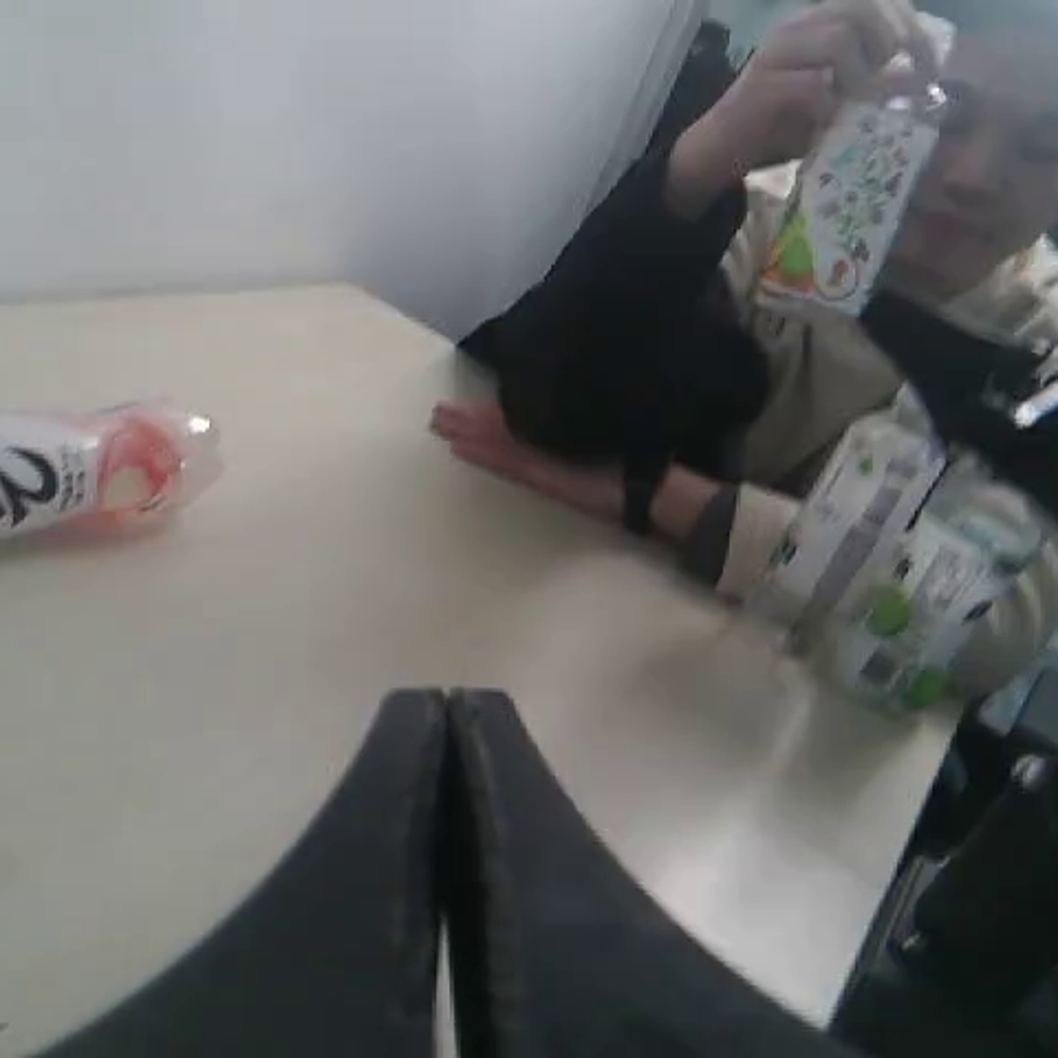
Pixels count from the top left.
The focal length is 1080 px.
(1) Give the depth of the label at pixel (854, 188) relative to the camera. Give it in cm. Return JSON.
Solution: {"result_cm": 50}
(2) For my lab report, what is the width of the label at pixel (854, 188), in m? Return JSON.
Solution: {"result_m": 0.05}
